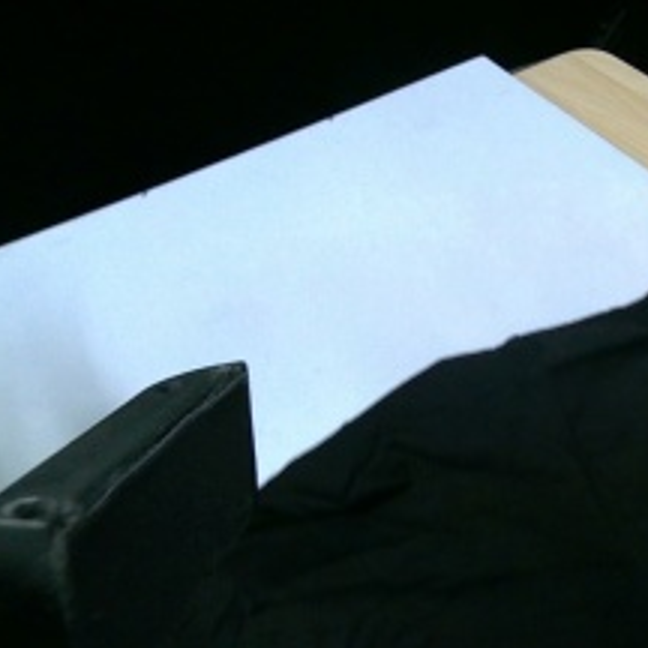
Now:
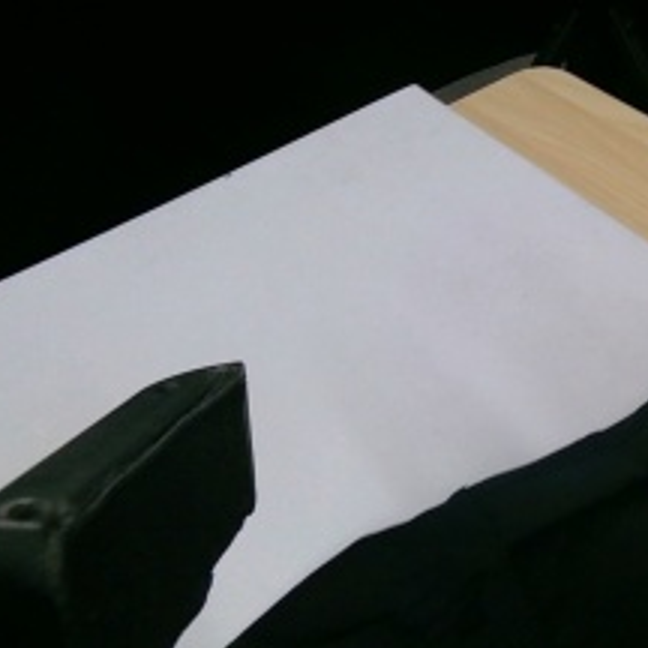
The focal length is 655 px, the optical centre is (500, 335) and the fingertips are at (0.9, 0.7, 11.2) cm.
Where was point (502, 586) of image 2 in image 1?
[542, 392]
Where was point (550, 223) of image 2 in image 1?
[589, 165]
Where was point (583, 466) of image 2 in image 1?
[604, 325]
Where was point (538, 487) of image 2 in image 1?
[571, 334]
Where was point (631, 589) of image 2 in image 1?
[632, 405]
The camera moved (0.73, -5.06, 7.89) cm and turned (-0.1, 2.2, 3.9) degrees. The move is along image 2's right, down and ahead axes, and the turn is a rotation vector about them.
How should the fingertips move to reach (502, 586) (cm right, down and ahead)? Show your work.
Same point in image 1: (542, 392)
Lens distortion: small
Corrected for the turn = (542, 392) rotated by (0.1, -2.2, -3.9) degrees = (521, 389)
Parallax in y = 389 − 586 = -197 px
Pixels from centre = 389 − 335 = 54 px
Depth = (focal length × move down − pixels from centre × move ahead) ÷ parallax = (655 × (-5.06) − 54 × 7.89) ÷ (-197) = (-3314.3 − 426.06) ÷ (-197) = -3740.36 ÷ (-197) = 19.0 cm
Right of the camera = (x − centre x) × depth ÷ focal length = (502 − 500) × 19.0 ÷ 655 = 0.1 cm
Down from the camera = (y − centre y) × depth ÷ focal length = (586 − 335) × 19.0 ÷ 655 = 7.3 cm
From the fingertips = (right, down, depth) − fingertips = (0.1, 7.3, 19.0) − (0.9, 0.7, 11.2) = (-0.8, 6.6, 7.8) cm
Between the fingers? no
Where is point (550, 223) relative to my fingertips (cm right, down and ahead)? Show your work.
Same point in image 1: (589, 165)
Lens distortion: small
Corrected for the turn = (589, 165) rotated by (0.1, -2.2, -3.9) degrees = (552, 160)
Parallax in y = 160 − 223 = -63 px
Pixels from centre = 160 − 335 = -175 px
Depth = (focal length × move down − pixels from centre × move ahead) ÷ parallax = (655 × (-5.06) − (-175) × 7.89) ÷ (-63) = (-3314.3 − (-1380.75)) ÷ (-63) = -1933.55 ÷ (-63) = 30.7 cm
Right of the camera = (x − centre x) × depth ÷ focal length = (550 − 500) × 30.7 ÷ 655 = 2.3 cm
Down from the camera = (y − centre y) × depth ÷ focal length = (223 − 335) × 30.7 ÷ 655 = -5.2 cm
From the fingertips = (right, down, depth) − fingertips = (2.3, -5.2, 30.7) − (0.9, 0.7, 11.2) = (1.4, -5.9, 19.5) cm
Between the fingers? no
